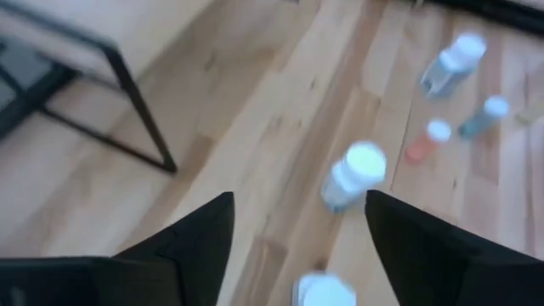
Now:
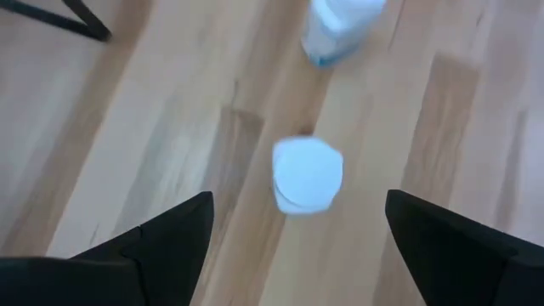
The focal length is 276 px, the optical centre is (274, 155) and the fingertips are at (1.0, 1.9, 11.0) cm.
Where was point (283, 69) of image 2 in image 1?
[305, 208]
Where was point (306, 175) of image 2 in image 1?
out of view
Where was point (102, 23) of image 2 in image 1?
[176, 163]
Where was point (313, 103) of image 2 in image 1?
[327, 241]
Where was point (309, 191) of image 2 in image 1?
out of view
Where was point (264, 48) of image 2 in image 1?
[291, 192]
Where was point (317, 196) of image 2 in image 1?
out of view
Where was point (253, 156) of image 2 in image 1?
[276, 282]
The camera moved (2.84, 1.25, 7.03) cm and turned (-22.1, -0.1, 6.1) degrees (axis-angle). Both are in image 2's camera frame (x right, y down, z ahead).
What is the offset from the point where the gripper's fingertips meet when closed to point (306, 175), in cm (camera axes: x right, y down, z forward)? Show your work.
Same point in image 1: out of view, so can't triangulate
Depth by eye: about 15.6 cm
Right of the camera = (x - centre x) * depth / focal length = (306 - 274) * 15.6 / 276 = 1.8 cm
Down from the camera = (y - centre y) * depth / focal length = (175 - 155) * 15.6 / 276 = 1.1 cm
Offset = (right, down, depth) - fingertips = (1.8, 1.1, 15.6) - (1.0, 1.9, 11.0) = (0.8, -0.8, 4.6) cm
Between the fingers? no
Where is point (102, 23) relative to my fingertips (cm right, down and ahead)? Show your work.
Same point in image 1: (176, 163)
Lens distortion: small
With the camera's turn undone = (176, 163) rotated by (22.1, 0.1, -6.1) degrees = (166, 64)
Shift in x = 166 - 102 = 64 px
Pixels from centre = 166 - 274 = -108 px
Depth = (focal length * move right - pixels from centre * move ahead) / shift = (276 * 2.84 - (-108) * 7.03) / 64 = (783.84 - (-759.24)) / 64 = 1543.08 / 64 = 24.1 cm
Right of the camera: about -15.2 cm
Down from the camera: about -11.7 cm
Offset = (right, down, depth) - fingertips = (-15.2, -11.7, 24.1) - (1.0, 1.9, 11.0) = (-16.2, -13.6, 13.1) cm
Between the fingers? no
